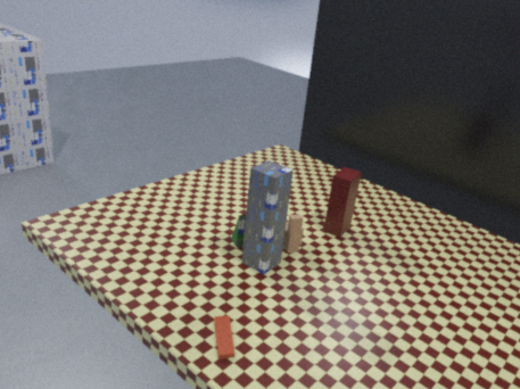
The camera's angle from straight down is 63 degrees.
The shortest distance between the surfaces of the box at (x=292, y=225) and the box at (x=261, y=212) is 3.2 centimeters.
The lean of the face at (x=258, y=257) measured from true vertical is 0 degrees.
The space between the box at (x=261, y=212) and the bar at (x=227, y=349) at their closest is 11.8 centimeters.
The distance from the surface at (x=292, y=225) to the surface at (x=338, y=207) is 11.3 centimeters.
